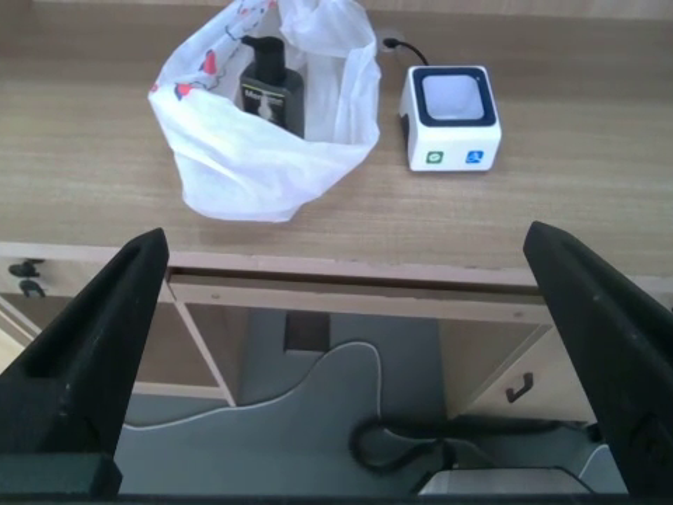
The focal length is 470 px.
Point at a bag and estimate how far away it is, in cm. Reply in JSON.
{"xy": [255, 170], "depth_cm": 45.4}
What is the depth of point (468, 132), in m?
0.50
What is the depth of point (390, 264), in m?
0.48
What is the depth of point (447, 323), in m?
1.13
